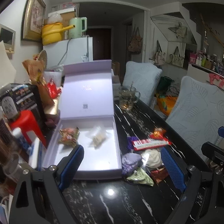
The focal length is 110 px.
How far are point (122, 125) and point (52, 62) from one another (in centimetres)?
93.5

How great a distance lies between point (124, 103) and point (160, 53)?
190.2cm

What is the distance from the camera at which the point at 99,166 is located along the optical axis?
285mm

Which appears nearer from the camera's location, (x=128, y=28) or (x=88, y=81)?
(x=88, y=81)

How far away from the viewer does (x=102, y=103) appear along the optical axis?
0.419 metres

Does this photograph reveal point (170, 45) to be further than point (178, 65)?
No

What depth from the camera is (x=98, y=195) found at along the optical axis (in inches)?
8.25

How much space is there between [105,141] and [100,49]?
3.862 m

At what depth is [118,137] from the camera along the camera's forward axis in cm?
39.2

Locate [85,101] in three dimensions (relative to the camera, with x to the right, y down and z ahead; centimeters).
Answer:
(-10.8, -4.3, 42.0)

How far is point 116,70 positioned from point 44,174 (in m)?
1.280

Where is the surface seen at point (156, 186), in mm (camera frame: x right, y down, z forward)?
(117, 204, 220)

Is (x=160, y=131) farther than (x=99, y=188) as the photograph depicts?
Yes

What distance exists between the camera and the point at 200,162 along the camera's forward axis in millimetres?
248

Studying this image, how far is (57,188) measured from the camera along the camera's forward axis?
49 millimetres

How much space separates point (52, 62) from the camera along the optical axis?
851 mm

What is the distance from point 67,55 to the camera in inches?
34.19

